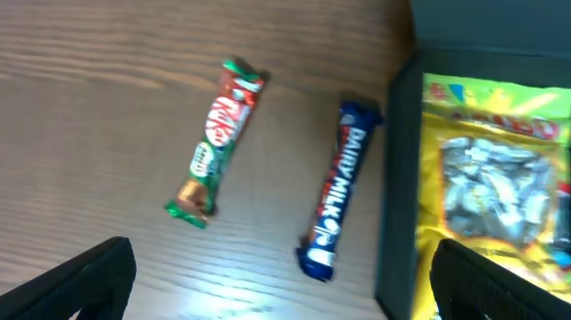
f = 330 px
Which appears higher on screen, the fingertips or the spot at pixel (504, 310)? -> The fingertips.
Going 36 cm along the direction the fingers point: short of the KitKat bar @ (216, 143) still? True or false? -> False.
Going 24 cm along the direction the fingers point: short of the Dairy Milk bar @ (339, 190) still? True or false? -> False.
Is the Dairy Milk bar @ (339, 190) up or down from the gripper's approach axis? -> Down.
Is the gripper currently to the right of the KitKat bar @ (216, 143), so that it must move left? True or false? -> True.
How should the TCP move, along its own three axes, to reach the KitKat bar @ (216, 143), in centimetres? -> 5.2 cm to the left; 4.7 cm down; 16.7 cm forward.
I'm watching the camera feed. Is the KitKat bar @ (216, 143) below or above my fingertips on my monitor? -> Above.
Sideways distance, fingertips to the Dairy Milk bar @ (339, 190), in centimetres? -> 4.6 cm to the right.
